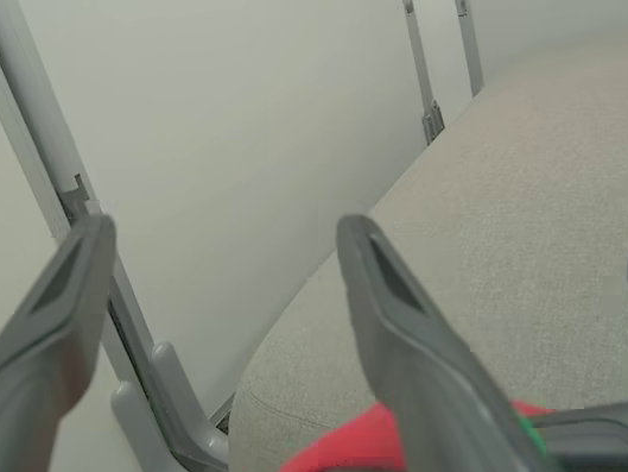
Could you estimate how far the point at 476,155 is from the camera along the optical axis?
0.754m

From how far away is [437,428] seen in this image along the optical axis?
70 millimetres

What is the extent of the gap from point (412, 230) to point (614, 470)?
51.3 centimetres

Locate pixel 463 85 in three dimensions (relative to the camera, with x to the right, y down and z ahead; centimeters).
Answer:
(38.6, -39.1, 152.3)

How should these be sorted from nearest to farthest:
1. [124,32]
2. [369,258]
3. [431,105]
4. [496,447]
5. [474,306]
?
[496,447], [369,258], [474,306], [124,32], [431,105]

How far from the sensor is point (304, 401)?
477 millimetres

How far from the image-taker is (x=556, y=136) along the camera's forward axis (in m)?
0.722

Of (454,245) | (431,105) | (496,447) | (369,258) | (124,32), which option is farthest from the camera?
(431,105)

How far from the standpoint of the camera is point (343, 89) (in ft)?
4.003

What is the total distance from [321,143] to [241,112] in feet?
0.825

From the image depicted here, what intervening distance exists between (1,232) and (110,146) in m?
0.181

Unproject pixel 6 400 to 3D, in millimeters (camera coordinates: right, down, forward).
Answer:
(-38, 20, 69)

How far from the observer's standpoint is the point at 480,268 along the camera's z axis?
525 mm

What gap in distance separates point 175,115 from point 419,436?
787 millimetres

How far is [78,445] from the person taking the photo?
2.248 ft

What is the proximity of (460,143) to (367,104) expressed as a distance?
20.88 inches

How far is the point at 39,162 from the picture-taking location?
63.1 cm

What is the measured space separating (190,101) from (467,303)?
1.722 ft

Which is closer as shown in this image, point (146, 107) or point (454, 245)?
point (454, 245)

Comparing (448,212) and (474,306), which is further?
(448,212)

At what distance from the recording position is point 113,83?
712 millimetres

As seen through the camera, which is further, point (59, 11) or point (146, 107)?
point (146, 107)

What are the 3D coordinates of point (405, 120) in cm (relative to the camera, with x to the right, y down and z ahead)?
(23.3, -29.4, 149.0)
